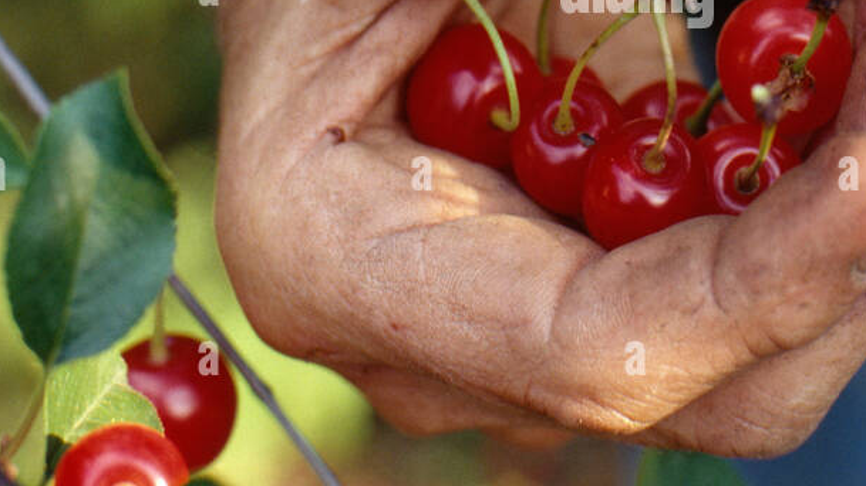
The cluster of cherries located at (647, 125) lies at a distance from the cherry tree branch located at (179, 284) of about 6cm.
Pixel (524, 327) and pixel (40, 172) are 7cm apart.
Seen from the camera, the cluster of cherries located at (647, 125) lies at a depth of 28cm.
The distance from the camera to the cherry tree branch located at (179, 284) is 28cm.
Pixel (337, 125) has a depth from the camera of 31cm.
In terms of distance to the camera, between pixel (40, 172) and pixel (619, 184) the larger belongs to pixel (619, 184).
